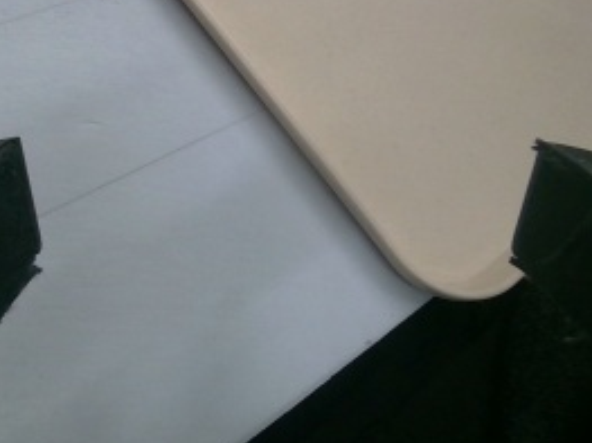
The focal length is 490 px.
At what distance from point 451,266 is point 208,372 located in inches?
4.27

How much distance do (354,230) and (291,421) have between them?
7.9 cm

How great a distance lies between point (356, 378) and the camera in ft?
0.61

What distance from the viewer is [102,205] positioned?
17.8cm

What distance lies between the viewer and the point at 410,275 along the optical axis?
0.645 ft

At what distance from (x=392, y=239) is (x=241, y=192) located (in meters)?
0.06

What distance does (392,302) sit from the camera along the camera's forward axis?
0.656 feet

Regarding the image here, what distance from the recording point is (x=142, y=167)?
0.19 m

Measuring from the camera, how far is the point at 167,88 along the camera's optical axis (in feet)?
0.68

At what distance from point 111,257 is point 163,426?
60 millimetres

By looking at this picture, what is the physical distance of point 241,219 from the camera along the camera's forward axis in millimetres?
194

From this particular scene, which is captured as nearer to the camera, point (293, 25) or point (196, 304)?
point (196, 304)

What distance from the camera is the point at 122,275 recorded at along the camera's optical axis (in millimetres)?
171

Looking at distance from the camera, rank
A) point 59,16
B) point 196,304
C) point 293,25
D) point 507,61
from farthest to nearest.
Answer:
1. point 507,61
2. point 293,25
3. point 59,16
4. point 196,304

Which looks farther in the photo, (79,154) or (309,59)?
(309,59)

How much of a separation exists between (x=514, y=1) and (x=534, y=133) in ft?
0.31

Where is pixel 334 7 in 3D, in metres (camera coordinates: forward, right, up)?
(0.253, 0.019, 0.111)

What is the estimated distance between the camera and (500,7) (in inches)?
11.37

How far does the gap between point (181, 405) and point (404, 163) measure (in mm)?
139

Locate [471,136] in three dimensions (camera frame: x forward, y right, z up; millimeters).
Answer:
(243, 83, 41)

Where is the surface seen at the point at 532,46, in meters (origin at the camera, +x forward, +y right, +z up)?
(0.283, 0.130, 0.098)

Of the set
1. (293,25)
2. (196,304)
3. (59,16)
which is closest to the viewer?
(196,304)
